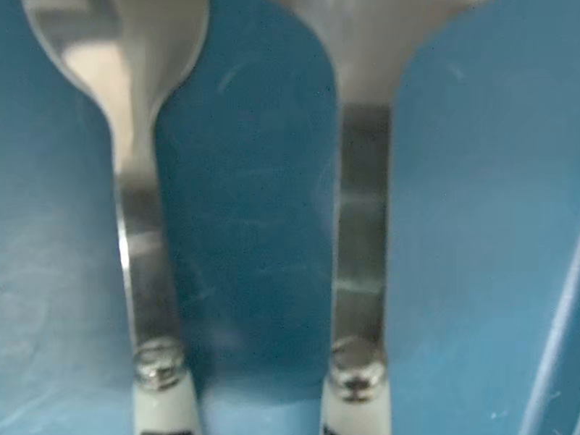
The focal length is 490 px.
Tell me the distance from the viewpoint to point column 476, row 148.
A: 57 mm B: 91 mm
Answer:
B
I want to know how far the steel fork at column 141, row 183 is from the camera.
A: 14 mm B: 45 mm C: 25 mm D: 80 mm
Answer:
D
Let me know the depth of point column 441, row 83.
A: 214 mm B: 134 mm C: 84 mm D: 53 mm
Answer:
C
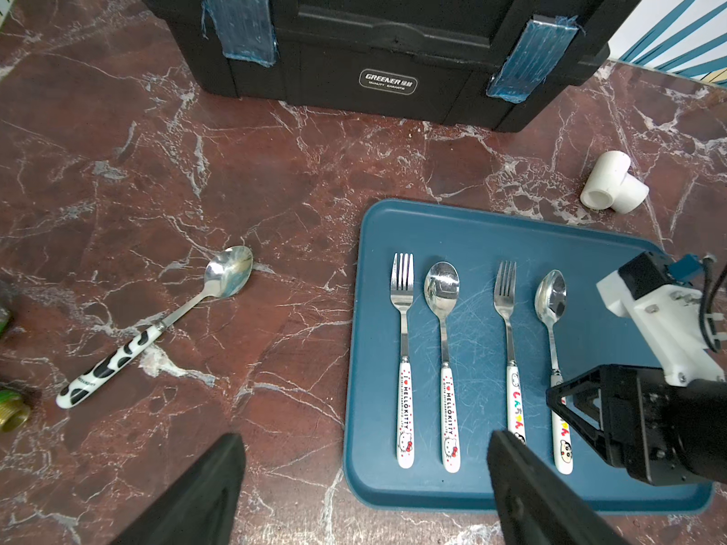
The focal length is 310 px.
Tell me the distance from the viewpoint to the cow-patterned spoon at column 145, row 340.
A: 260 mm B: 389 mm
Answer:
A
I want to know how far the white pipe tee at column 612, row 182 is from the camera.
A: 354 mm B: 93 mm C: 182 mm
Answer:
A
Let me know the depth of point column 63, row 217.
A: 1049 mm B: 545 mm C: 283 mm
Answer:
C
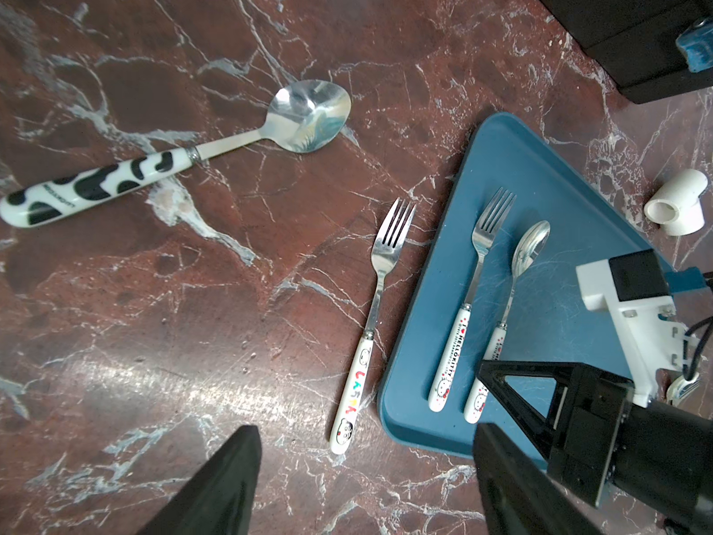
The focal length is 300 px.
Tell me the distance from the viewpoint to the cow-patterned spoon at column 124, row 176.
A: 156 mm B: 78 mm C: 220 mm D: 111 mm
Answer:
A
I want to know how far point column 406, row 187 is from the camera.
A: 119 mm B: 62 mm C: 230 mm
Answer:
C
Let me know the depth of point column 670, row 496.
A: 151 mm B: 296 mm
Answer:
A
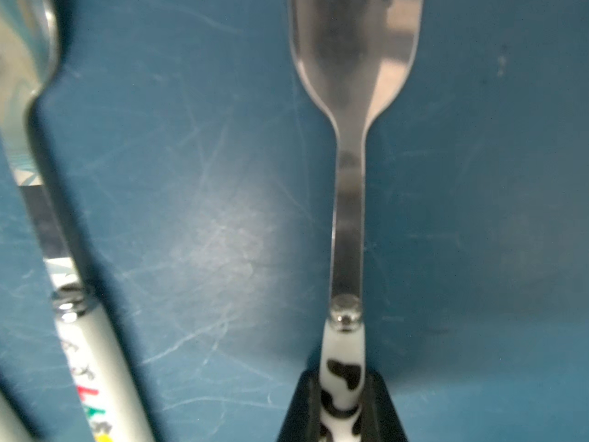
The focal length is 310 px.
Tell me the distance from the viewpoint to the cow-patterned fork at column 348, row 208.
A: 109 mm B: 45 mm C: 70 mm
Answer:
C
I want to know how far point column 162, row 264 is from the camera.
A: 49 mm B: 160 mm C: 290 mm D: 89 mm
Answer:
D
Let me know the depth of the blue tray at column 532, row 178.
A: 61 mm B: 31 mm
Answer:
A
